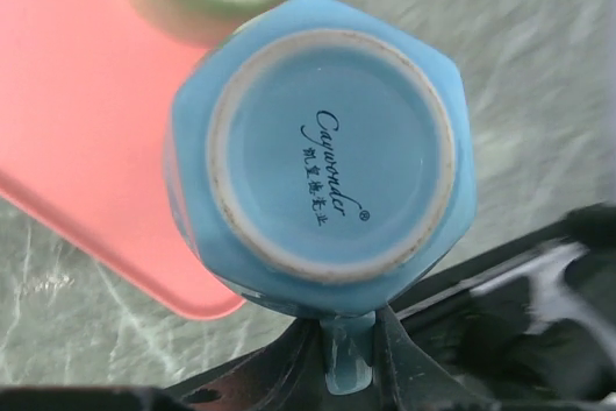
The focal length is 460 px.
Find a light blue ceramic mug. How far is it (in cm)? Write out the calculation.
Pixel: (321, 178)
Edges: (179, 91), (439, 257)
Span in pixels = √((439 - 179)² + (257 - 91)²) = 308 px
True span ≈ 6.3 cm
Distance = focal length × true span / span in pixels = 460 × 6.3 / 308 = 9.4 cm
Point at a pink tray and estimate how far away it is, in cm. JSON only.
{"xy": [91, 78], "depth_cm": 25.1}
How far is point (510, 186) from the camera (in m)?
0.458
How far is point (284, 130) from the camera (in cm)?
9.2
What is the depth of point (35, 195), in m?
0.250
